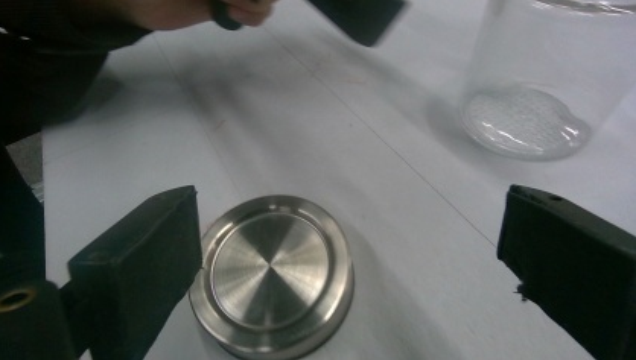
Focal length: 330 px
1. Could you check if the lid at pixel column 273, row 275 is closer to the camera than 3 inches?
No
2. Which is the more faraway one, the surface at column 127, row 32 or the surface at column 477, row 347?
The surface at column 127, row 32
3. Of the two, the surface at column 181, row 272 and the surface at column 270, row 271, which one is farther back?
The surface at column 270, row 271
